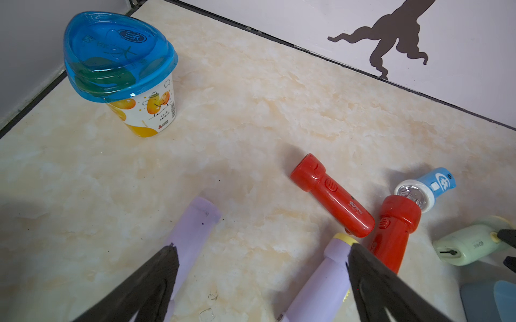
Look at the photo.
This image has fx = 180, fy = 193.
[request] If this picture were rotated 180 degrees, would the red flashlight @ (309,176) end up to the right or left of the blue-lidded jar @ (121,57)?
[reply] Left.
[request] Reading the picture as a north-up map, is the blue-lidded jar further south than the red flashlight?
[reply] No.
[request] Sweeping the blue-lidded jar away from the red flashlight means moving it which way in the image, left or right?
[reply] Left.
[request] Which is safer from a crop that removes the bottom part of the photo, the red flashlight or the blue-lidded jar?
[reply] The blue-lidded jar.
